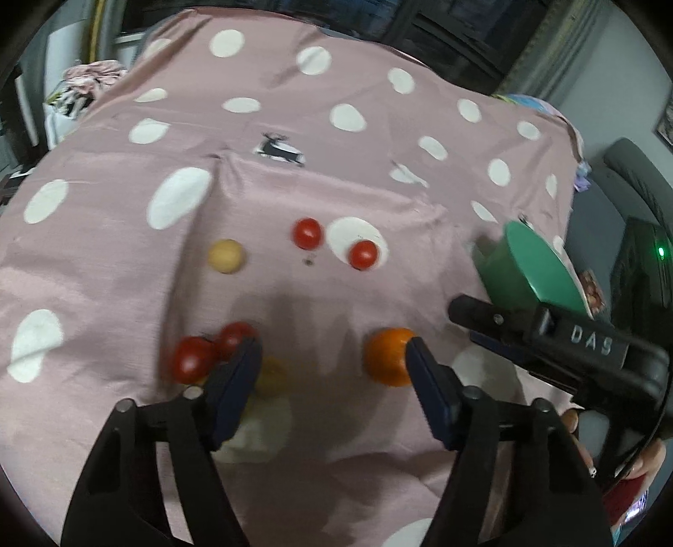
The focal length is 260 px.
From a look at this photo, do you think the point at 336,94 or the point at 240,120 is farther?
the point at 336,94

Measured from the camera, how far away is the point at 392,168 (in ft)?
1.233

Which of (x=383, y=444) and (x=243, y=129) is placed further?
(x=243, y=129)

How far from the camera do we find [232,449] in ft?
0.379

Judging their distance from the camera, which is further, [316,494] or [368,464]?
[368,464]

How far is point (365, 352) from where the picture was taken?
0.582ft

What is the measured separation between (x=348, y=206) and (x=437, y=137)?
14.97 inches

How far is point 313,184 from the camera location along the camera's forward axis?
0.257m

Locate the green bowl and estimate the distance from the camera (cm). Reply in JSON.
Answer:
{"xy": [534, 269], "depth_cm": 32.0}

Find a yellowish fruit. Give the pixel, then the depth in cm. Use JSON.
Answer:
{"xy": [271, 373], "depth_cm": 13.6}

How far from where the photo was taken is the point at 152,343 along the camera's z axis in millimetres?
110

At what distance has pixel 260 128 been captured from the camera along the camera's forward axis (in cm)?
33.4

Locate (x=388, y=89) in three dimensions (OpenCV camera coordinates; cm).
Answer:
(10.9, -39.7, 43.8)

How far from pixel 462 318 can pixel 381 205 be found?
0.602 ft

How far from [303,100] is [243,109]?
11.6 centimetres

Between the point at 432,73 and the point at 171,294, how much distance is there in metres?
0.694

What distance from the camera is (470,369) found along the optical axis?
201 mm

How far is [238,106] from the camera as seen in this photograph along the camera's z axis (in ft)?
1.182

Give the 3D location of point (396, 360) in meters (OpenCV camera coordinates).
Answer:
(0.038, 0.054, 0.157)
